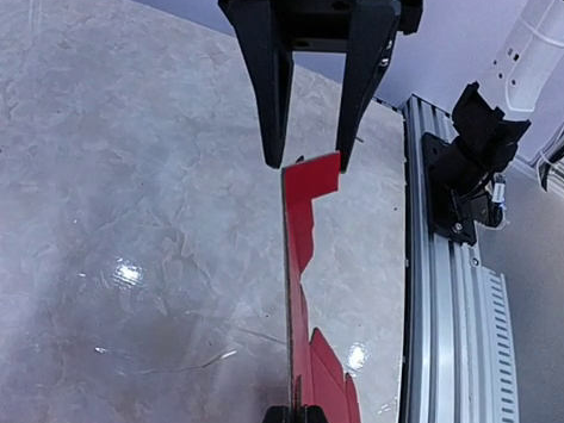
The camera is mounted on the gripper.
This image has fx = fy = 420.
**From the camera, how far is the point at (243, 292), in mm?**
Approx. 337 millimeters

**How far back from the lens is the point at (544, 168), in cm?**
Approx. 68.9 centimeters

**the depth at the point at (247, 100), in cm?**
Approx. 50.6 centimeters

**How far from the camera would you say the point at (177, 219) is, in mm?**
Approx. 359 millimeters

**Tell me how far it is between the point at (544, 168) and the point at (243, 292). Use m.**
Approx. 0.651 meters

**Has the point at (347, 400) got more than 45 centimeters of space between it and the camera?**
No

